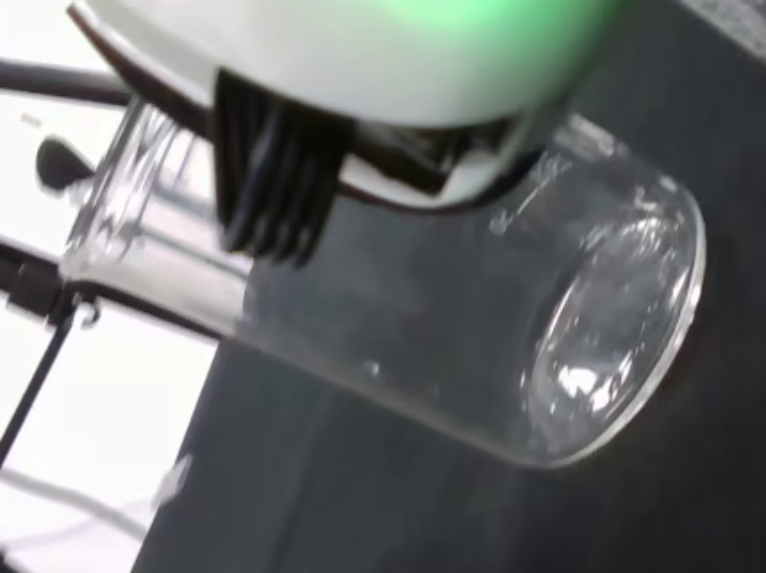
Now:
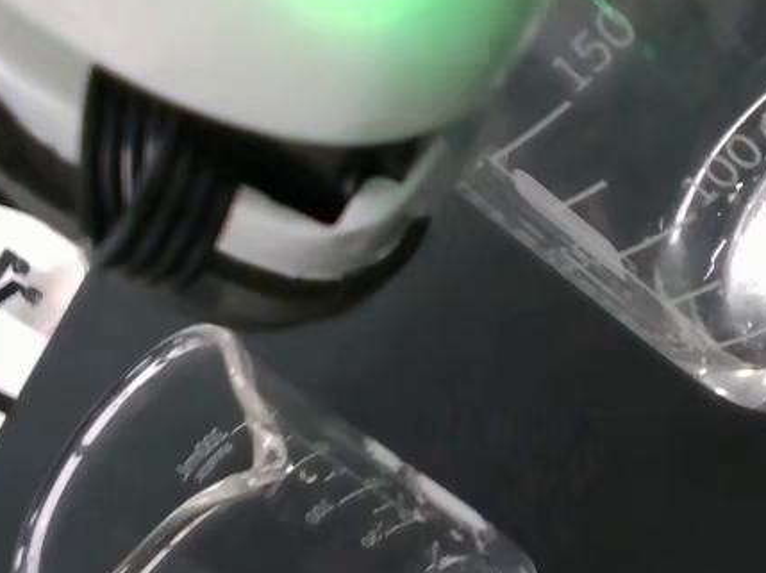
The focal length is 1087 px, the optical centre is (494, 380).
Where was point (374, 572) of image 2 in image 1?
[494, 234]
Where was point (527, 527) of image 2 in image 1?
[682, 170]
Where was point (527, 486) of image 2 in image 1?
[680, 131]
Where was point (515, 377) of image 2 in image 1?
[662, 36]
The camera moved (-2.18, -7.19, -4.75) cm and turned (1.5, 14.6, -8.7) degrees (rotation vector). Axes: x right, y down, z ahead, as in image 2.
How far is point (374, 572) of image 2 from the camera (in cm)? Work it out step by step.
Match in image 1: (494, 234)
Lens distortion: small
With the camera's turn undone = (494, 234) rotated by (-1.5, -14.6, 8.7) degrees = (233, 239)
Parallax in y = 239 − 572 = -333 px
Pixels from centre = 239 − 380 = -141 px
Depth = (focal length × move down − pixels from centre × move ahead) ÷ parallax = (1087 × (-7.19) − (-141) × (-4.75)) ÷ (-333) = (-7815.53 − 669.75) ÷ (-333) = -8485.28 ÷ (-333) = 25.5 cm
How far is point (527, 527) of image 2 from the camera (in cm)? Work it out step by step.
Match in image 1: (682, 170)
Lens distortion: small
With the camera's turn undone = (682, 170) rotated by (-1.5, -14.6, 8.7) degrees = (431, 212)
Parallax in y = 212 − 527 = -315 px
Pixels from centre = 212 − 380 = -168 px
Depth = (focal length × move down − pixels from centre × move ahead) ÷ parallax = (1087 × (-7.19) − (-168) × (-4.75)) ÷ (-315) = (-7815.53 − 798) ÷ (-315) = -8613.53 ÷ (-315) = 27.3 cm
